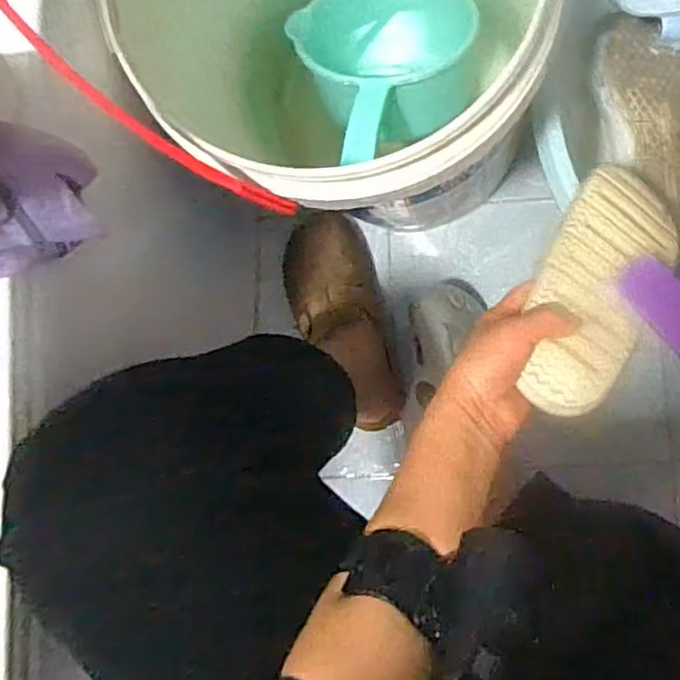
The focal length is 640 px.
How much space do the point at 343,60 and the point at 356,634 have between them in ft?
1.834

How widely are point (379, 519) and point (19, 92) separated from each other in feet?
1.005

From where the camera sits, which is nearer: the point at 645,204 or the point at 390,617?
the point at 390,617

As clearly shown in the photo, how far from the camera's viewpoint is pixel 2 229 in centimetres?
36.4

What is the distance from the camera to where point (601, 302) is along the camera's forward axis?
0.422 metres

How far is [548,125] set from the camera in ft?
1.669

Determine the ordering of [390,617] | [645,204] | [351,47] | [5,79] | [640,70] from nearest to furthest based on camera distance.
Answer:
[390,617] → [5,79] → [645,204] → [640,70] → [351,47]

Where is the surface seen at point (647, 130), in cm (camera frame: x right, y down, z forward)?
(30.2, -20.6, 55.7)

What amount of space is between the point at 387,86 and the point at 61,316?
1.057 ft

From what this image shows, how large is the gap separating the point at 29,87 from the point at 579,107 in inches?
18.24

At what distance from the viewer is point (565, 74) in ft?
1.895

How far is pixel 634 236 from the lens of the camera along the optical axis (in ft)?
1.448

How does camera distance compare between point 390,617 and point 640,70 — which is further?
point 640,70

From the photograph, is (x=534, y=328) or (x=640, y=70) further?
(x=640, y=70)

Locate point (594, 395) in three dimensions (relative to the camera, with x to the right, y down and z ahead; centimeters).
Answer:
(17.2, 3.5, 40.5)

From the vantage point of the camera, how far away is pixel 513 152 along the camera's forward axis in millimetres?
679

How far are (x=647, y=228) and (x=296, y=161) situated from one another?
386 millimetres

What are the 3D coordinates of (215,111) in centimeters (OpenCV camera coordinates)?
(-10.4, -21.2, 59.5)

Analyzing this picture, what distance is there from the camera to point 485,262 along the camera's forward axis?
709 millimetres

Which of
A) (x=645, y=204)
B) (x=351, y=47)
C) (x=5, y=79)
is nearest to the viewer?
(x=5, y=79)

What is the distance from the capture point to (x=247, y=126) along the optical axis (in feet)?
2.072

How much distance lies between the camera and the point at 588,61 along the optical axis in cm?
58.1

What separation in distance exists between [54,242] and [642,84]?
519 mm
